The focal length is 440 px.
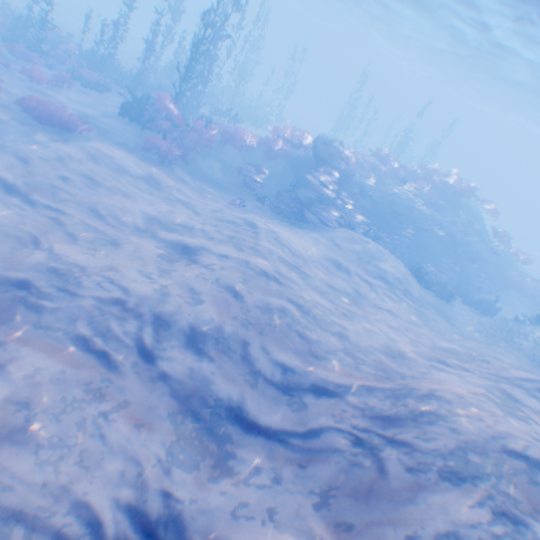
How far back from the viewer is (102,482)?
5.92 meters

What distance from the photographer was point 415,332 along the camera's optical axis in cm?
1307

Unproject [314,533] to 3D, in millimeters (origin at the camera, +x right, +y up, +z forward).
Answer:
(533, -3240, 5880)

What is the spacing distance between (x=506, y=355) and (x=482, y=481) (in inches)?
353

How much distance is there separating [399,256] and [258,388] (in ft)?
53.7

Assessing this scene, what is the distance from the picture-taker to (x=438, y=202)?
2537 centimetres

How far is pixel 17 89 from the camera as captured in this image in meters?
16.8

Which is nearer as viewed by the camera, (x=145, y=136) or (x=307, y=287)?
(x=307, y=287)

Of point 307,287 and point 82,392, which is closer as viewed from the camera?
point 82,392

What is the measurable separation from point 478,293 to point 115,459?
2305cm

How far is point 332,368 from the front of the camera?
9.24m

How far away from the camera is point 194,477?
21.4ft

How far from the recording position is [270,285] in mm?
10991

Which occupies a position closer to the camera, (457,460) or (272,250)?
(457,460)

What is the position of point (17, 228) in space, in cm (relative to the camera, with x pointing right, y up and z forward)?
(-575, 96, 975)

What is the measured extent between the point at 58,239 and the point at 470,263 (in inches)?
860

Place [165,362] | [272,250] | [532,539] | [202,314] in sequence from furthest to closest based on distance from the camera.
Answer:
[272,250] > [202,314] > [165,362] > [532,539]

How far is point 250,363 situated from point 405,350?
4601 mm

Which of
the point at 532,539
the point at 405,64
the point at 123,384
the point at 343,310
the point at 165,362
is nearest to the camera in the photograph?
the point at 532,539

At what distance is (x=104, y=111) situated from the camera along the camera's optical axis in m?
19.3

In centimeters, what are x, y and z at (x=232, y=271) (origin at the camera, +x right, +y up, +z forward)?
(-93, 0, 1085)

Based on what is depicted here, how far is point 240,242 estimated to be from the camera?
12791 millimetres

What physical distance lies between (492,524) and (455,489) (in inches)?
21.0
